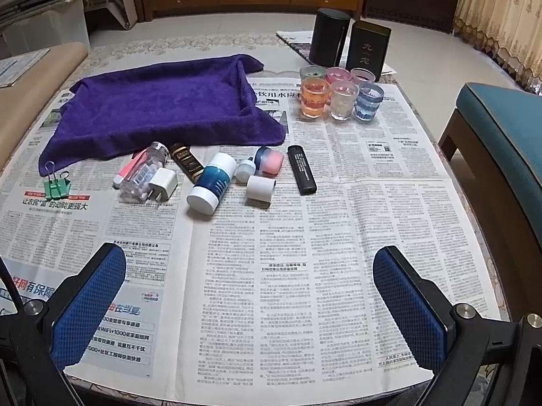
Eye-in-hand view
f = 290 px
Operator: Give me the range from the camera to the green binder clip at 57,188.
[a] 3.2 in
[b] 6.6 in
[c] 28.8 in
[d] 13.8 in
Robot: d
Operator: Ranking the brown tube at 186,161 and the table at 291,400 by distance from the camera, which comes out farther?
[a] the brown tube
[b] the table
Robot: a
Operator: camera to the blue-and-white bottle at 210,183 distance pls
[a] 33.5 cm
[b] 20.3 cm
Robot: a
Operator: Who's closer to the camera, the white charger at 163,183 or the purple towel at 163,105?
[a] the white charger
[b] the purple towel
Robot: a
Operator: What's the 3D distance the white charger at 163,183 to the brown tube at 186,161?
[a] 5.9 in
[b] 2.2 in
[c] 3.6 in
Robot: b
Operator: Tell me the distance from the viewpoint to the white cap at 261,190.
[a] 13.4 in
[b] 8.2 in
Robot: a
